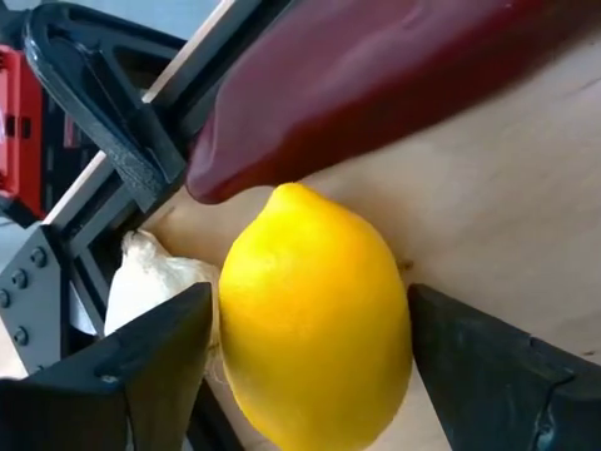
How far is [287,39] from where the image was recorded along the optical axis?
0.307ft

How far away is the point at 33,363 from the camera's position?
0.174m

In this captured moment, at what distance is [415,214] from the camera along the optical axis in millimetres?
116

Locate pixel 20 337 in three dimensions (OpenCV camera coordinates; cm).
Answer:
(-12.7, 5.1, 17.4)

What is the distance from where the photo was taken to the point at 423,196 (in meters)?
0.115

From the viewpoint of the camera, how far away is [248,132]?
4.00 inches

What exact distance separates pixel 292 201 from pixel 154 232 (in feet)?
0.271

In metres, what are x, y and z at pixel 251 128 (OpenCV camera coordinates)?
(-0.013, -0.024, 0.101)

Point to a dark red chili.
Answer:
(374, 75)

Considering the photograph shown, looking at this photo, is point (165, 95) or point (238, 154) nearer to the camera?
point (238, 154)

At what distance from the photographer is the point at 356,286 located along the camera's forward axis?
0.094m

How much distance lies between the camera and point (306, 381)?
9.3 cm

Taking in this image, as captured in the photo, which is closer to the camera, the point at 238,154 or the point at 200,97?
the point at 238,154

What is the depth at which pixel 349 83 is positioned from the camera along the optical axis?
8.7cm

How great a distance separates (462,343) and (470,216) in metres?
0.041

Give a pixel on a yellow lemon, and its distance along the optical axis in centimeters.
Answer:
[303,282], 9.3 centimeters

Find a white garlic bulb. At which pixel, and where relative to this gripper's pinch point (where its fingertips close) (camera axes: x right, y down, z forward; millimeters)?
(154, 282), offset (-48, -3, 10)

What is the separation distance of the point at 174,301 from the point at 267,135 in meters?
0.045

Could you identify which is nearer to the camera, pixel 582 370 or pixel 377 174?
pixel 582 370

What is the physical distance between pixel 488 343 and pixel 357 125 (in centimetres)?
5.3
